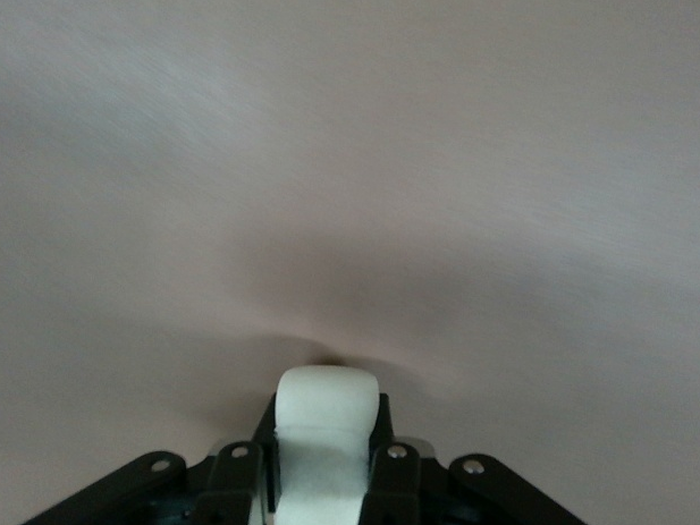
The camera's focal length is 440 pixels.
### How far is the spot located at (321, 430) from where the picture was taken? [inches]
5.2

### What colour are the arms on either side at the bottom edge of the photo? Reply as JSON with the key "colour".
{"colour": "black"}

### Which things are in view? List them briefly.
A gripper and a plain greyish surface

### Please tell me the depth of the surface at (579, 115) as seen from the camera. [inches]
6.3

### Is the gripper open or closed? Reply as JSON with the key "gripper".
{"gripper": "closed"}

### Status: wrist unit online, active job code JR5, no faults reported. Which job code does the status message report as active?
JR5

